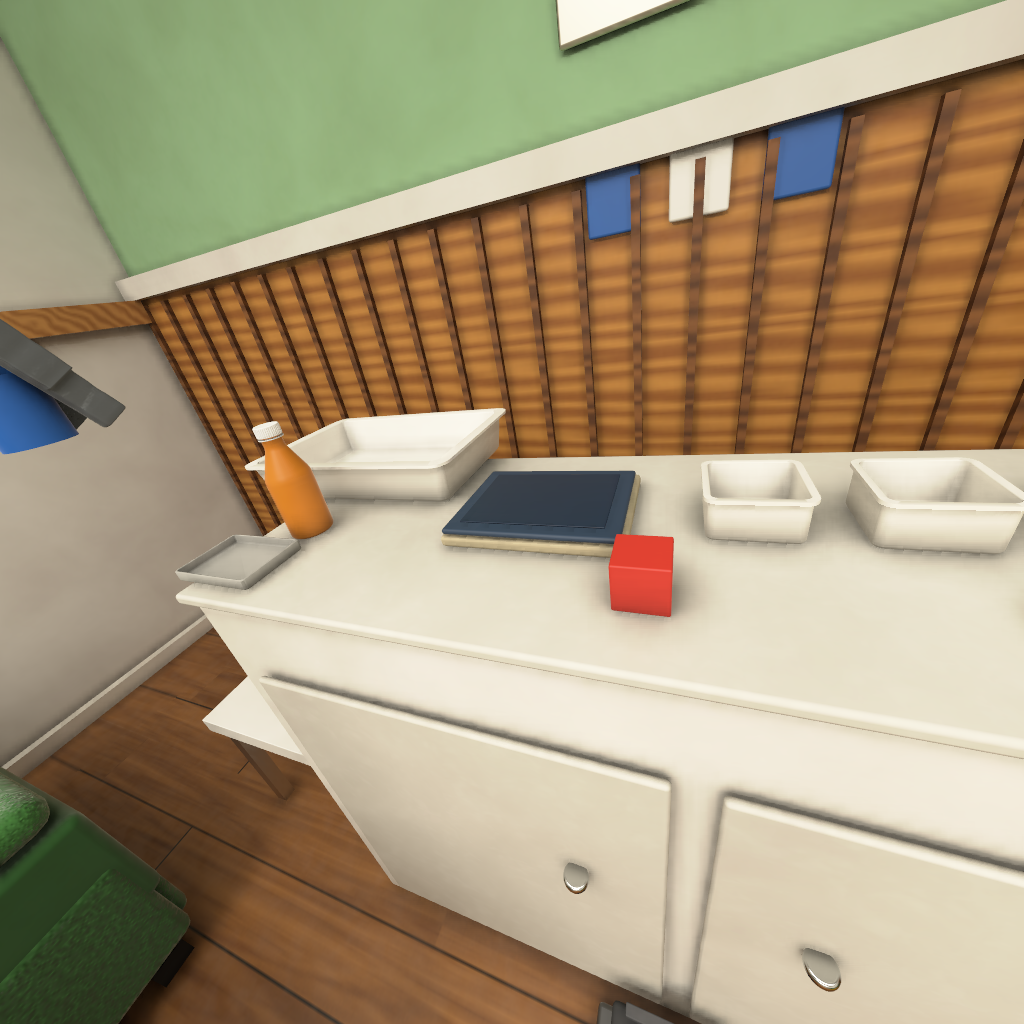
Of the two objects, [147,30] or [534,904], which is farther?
[147,30]

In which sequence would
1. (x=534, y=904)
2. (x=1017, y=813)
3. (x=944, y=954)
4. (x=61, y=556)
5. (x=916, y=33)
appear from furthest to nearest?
1. (x=61, y=556)
2. (x=916, y=33)
3. (x=534, y=904)
4. (x=944, y=954)
5. (x=1017, y=813)

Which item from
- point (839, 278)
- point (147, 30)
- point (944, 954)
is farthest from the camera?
point (147, 30)

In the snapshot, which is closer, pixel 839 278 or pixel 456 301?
pixel 839 278

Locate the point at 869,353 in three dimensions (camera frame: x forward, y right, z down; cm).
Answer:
(91.9, 80.6, -35.7)

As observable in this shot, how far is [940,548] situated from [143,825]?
1.784 meters

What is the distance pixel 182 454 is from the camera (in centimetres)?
175.4

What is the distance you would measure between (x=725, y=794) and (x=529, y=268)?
1.125m

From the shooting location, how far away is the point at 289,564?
525 mm

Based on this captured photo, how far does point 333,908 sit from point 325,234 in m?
1.689

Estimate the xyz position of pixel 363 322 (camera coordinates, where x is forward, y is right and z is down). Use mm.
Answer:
(1305, -475, -606)

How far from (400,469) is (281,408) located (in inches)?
51.68

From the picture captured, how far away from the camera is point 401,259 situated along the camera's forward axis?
116.5cm

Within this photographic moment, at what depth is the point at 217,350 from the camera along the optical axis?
1.574 metres

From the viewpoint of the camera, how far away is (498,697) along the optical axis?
0.392 metres

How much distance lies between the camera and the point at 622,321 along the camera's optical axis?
105.4cm

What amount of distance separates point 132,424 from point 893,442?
2.485 metres

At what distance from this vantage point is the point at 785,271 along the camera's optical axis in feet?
2.944

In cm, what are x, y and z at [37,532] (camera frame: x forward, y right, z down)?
(136.2, -158.5, 6.8)

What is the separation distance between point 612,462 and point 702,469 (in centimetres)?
19.0

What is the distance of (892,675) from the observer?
26.9 centimetres

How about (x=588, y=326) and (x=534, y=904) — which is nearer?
(x=534, y=904)

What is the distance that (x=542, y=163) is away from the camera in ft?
3.007
